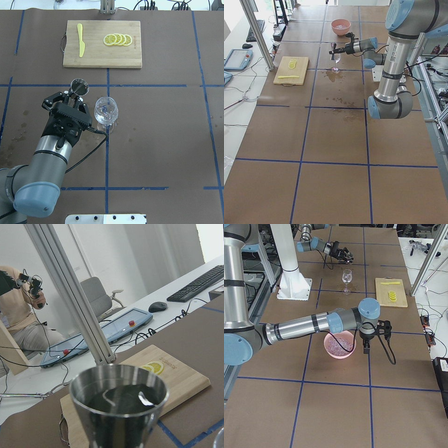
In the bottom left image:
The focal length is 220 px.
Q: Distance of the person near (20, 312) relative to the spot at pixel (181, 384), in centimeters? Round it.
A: 143 centimeters
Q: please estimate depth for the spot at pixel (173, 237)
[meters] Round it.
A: 2.36 meters
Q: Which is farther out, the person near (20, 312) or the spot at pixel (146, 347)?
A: the person near (20, 312)
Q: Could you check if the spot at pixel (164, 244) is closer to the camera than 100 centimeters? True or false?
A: false
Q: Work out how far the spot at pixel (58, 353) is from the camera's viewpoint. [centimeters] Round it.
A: 116 centimeters
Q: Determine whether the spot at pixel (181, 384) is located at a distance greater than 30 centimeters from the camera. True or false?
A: true
